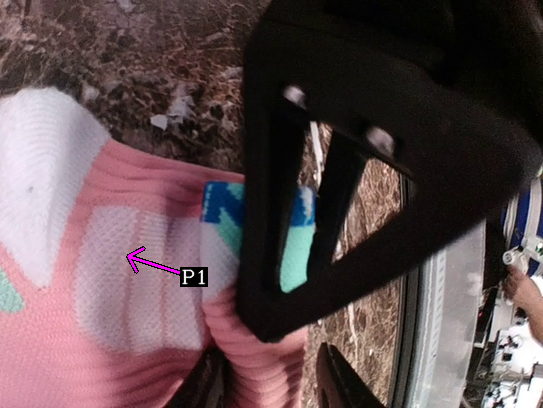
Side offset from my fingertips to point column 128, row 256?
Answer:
Left: 3.9 centimeters.
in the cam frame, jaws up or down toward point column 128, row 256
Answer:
Up.
